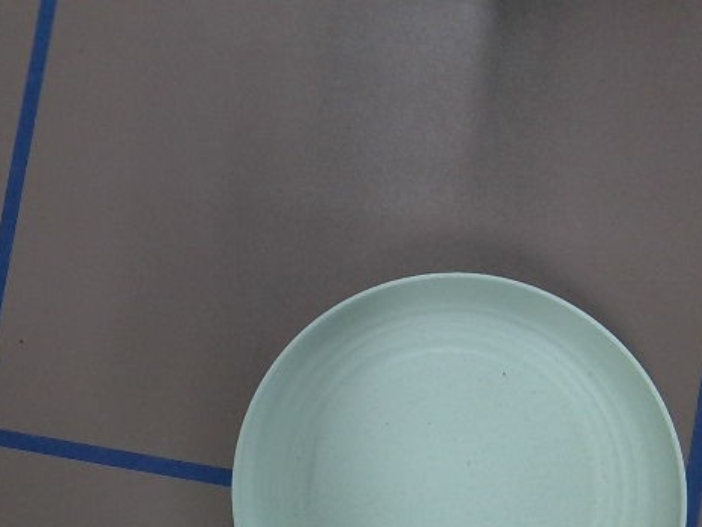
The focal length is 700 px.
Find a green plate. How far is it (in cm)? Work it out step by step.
Pixel: (459, 476)
Endpoints: (233, 497), (684, 497)
Size in the image = 684 - 233 = 451 px
True size ≈ 23.3 cm
Depth = focal length × true size / size in the image = 700 × 23.3 / 451 = 36.2 cm
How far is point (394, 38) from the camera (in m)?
0.397
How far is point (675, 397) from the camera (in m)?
0.379
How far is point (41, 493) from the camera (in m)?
0.408
